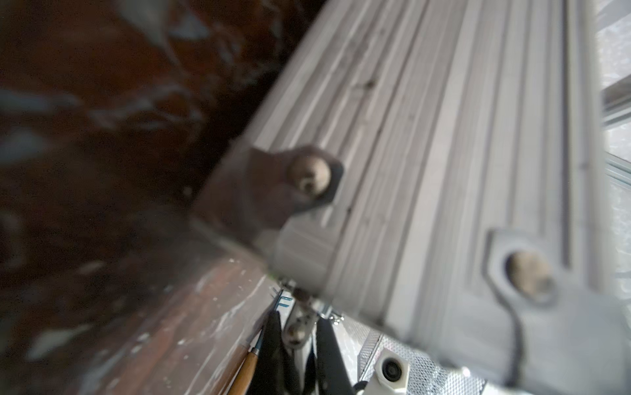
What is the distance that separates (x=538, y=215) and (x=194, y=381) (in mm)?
200

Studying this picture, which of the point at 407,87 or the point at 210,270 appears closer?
the point at 407,87

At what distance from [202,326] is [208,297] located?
2.5cm

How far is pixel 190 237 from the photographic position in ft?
0.23

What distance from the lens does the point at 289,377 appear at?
2.48 inches

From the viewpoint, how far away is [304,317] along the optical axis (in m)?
0.08

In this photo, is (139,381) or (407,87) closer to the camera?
(407,87)

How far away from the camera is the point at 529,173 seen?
1.81 inches

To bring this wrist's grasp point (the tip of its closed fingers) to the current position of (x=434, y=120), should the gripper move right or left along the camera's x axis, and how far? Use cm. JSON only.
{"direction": "right", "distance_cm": 2.7}

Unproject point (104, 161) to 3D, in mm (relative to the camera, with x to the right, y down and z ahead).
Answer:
(-34, -5, 36)

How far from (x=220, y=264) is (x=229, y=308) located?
6.6 cm

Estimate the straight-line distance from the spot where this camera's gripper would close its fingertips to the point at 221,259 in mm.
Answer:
48

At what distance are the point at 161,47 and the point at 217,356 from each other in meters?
0.21

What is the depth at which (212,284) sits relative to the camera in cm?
10.3

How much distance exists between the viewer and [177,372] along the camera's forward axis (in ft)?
0.37

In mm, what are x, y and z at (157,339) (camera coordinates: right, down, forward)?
(-56, 48, 79)

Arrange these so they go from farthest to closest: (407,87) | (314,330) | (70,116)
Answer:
1. (314,330)
2. (407,87)
3. (70,116)

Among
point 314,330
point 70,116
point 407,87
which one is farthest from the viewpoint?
point 314,330

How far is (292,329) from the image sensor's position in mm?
75

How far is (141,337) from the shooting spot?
2.73 inches

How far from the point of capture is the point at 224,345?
0.19 meters

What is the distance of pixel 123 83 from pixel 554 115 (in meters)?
0.08

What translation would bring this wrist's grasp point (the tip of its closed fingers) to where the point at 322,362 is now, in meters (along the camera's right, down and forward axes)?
(0.002, -0.005, -0.030)

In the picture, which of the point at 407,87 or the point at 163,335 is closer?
the point at 407,87

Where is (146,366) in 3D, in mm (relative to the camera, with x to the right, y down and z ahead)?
(-61, 58, 81)

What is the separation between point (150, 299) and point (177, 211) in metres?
0.03

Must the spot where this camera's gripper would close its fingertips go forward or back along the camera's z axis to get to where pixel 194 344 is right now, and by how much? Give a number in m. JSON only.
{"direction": "forward", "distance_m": 0.022}
